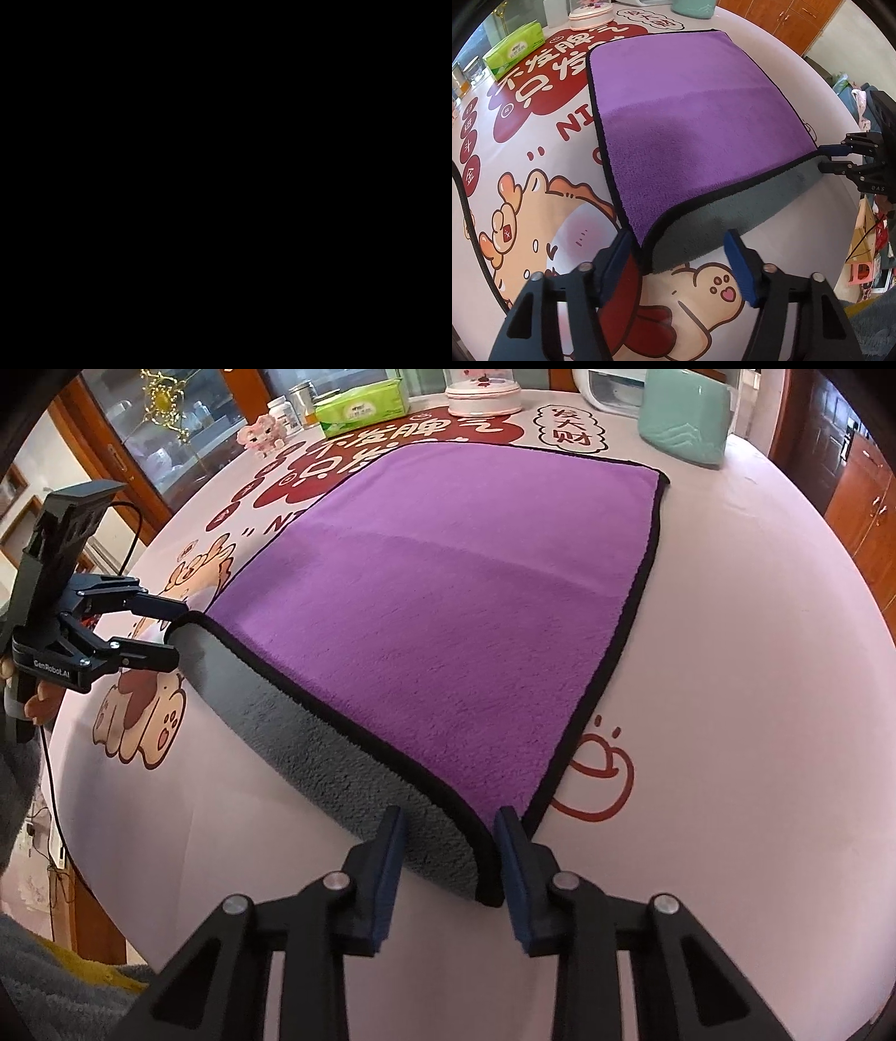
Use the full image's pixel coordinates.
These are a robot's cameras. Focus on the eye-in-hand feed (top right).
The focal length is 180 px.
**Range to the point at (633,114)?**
Depth: 17.1 cm.

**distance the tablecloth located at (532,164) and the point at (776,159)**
My estimate is 26.9 cm.

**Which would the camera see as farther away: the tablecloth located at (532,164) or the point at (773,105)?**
The more distant is the point at (773,105).

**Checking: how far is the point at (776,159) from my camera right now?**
Maybe 18.3 cm.

